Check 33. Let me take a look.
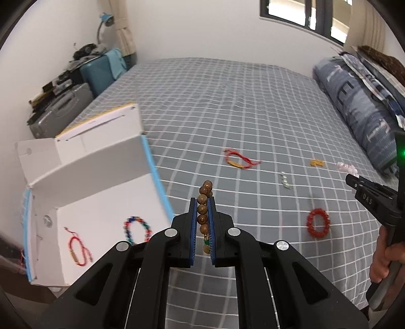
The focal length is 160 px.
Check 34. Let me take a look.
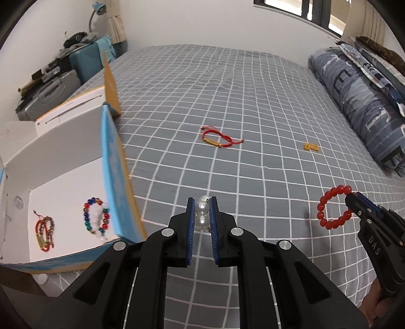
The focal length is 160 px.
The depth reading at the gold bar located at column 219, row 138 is 0.35 m.
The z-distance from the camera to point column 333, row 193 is 0.17 m.
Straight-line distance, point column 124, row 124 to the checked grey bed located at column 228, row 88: 0.39 m.
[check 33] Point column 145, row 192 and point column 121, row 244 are 0.29 m apart.
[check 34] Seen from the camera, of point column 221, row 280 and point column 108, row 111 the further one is point column 108, row 111.
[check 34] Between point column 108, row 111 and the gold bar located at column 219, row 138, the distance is 0.24 m.
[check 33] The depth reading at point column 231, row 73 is 0.83 m.
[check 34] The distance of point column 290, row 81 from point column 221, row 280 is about 0.90 m.
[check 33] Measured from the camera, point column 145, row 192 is 0.34 m away.
